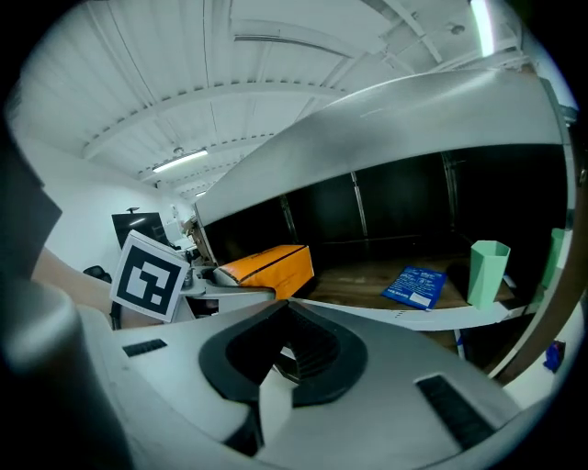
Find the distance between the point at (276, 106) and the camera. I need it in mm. 2039mm
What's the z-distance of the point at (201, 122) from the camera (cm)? 178.5cm
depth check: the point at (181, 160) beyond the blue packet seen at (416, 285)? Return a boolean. True
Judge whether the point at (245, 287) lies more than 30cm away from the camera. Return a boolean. False
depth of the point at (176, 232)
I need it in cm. 278.9cm
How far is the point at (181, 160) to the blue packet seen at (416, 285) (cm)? 337.4cm
